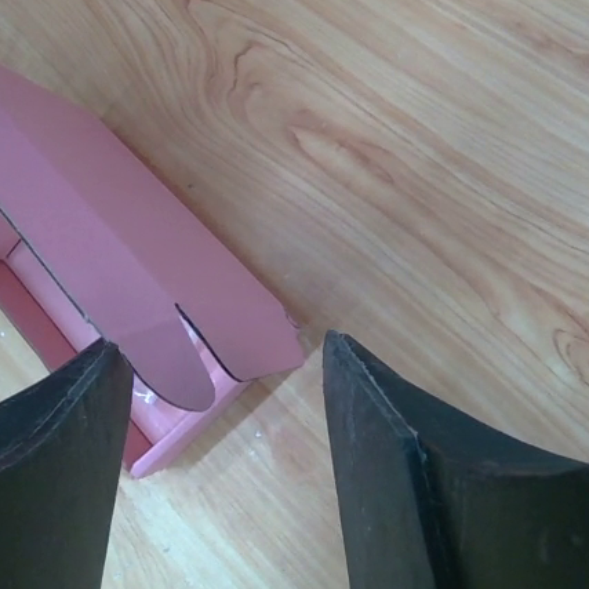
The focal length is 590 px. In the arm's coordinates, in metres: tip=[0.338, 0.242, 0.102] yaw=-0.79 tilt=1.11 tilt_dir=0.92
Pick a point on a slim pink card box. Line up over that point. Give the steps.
Slim pink card box: at (91, 247)
Where the gripper would land: (218, 355)
Error right in the image ≈ -0.026 m
Error up in the image ≈ 0.026 m
Image right, in the arm's axes = (cos(yaw), sin(yaw)) = (cos(-0.79), sin(-0.79)) = (0.704, -0.710)
Image up, in the arm's axes = (-sin(yaw), cos(yaw)) = (0.710, 0.704)
Move = error right × image right + error up × image up = -0.026 × (0.704, -0.710) + 0.026 × (0.710, 0.704) = (0.000, 0.037) m
New position = tip + move = (0.338, 0.242) + (0.000, 0.037) = (0.338, 0.279) m
Length of the move = √(0.000² + 0.037²) = 0.037 m
Already lined up (within 0.02 m)? 0.037 ≥ 0.02, so no
